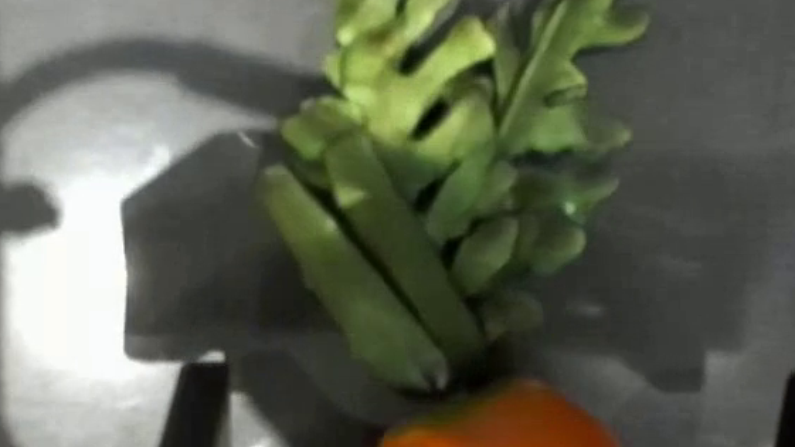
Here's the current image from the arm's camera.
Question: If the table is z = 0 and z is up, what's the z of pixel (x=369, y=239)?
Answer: ~1.7 centimeters

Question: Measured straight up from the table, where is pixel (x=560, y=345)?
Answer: ~0.0 centimeters

